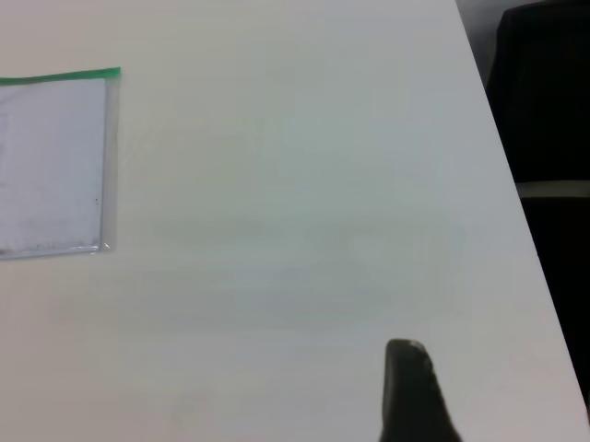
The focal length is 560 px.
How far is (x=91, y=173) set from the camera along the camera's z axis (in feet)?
1.86

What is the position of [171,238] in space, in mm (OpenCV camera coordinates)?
(-113, 12, 531)

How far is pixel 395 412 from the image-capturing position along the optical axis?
0.09 m

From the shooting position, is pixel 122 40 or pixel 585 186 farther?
pixel 585 186

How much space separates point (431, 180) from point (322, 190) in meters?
0.12

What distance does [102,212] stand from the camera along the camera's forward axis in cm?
54.3

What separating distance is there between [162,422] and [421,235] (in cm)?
28.8

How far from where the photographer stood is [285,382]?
0.46 meters

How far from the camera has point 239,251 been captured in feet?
1.73

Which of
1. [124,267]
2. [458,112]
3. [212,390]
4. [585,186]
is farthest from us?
[585,186]

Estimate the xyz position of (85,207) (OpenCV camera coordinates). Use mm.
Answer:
(-198, -18, 545)

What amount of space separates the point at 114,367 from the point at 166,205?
0.534 feet

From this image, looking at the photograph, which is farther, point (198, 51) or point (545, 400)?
point (198, 51)

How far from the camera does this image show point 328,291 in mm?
509

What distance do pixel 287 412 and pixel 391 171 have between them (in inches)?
10.55

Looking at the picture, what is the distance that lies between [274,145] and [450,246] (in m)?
0.21

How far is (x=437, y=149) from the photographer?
0.60 metres

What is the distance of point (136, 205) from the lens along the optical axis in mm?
548

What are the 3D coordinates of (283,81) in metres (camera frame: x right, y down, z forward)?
(-0.007, -0.167, 0.647)

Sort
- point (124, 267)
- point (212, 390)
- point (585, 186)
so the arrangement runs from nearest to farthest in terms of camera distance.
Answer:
point (212, 390) < point (124, 267) < point (585, 186)

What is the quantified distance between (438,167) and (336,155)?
0.11 metres

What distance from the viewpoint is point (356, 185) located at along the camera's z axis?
0.57m

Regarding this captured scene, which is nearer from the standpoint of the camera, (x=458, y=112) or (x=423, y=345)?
(x=423, y=345)
